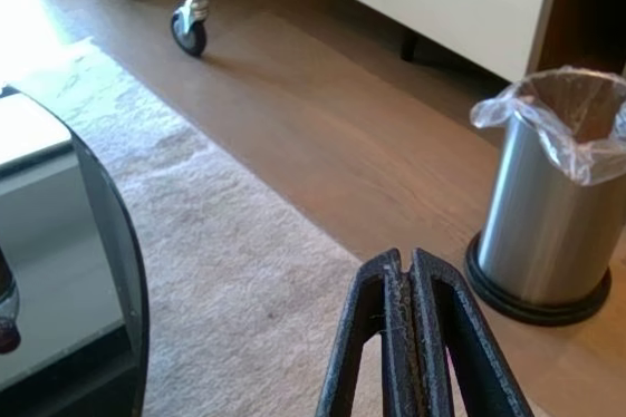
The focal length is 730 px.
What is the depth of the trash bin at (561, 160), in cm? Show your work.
Real span ~ 36.6 cm
Endpoints: (511, 317), (590, 71)
Span in pixels = sqrt((590 - 511)**2 + (317 - 71)**2) = 258 px
Distance = focal length * real span / span in pixels = 730 * 36.6 / 258 = 103.6 cm
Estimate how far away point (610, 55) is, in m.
1.335
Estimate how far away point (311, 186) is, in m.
1.308
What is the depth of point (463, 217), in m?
1.265
